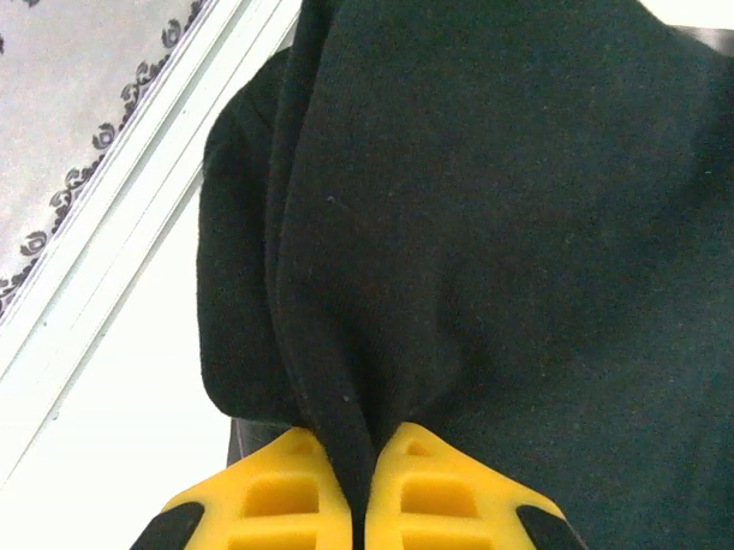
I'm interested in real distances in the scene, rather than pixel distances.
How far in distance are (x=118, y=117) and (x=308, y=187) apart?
15.9 cm

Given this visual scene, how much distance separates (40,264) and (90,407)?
0.217 ft

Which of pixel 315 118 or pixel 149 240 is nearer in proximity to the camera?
pixel 315 118

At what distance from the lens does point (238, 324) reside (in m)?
0.086

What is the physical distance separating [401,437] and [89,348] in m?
0.150

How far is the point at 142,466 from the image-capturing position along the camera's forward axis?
0.578 ft

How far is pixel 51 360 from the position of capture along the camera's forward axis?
18.0 cm

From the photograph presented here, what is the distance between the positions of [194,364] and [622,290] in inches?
6.55

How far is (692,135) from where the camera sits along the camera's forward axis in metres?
0.190

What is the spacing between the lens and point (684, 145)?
19.0cm

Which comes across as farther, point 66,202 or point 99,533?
point 66,202

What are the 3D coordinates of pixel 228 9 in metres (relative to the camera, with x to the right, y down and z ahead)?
(-0.061, -0.117, 0.206)

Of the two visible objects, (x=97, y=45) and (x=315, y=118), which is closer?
(x=315, y=118)

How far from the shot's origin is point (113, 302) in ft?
0.605

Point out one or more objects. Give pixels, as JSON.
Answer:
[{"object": "black t-shirt", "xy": [495, 217]}]

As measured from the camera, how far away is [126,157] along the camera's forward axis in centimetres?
19.4

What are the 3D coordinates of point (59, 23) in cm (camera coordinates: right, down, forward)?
(-10.3, -8.5, 15.6)

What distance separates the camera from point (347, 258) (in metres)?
0.088
